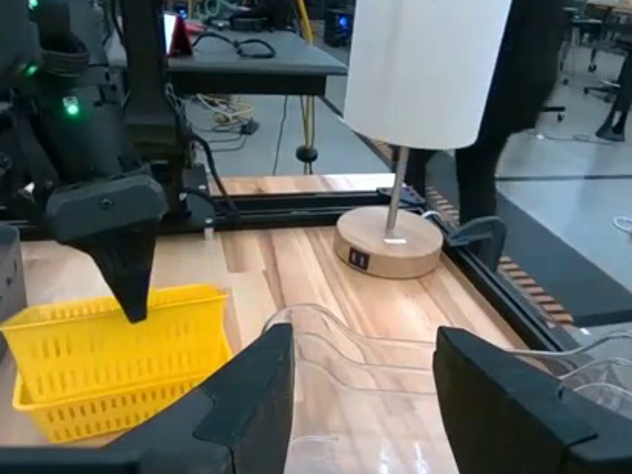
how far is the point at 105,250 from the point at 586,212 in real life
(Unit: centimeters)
308.8 cm.
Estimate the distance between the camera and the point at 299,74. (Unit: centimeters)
98.3 cm.
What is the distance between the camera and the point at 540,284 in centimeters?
214.8 cm.
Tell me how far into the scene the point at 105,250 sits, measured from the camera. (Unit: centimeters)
29.4 cm.
